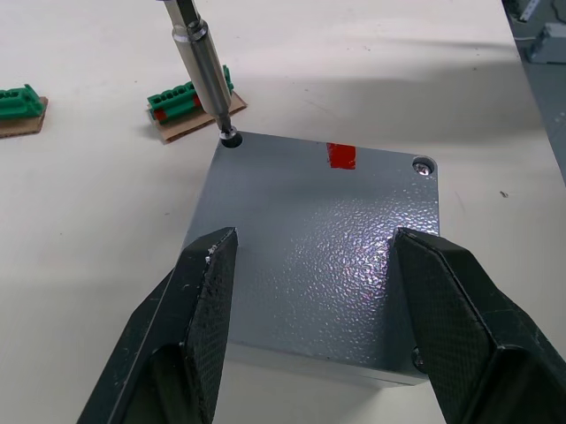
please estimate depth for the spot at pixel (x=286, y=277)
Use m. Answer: 0.096 m or so.
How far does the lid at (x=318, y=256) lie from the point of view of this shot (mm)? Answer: That's 99 mm.
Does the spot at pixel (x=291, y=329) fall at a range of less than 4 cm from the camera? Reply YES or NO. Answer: NO
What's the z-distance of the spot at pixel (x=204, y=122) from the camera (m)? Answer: Maybe 0.202 m.
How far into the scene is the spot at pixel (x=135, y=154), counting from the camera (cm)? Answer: 20.3 cm, roughly.
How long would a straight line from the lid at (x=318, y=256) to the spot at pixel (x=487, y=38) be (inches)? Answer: Roughly 10.3 in.
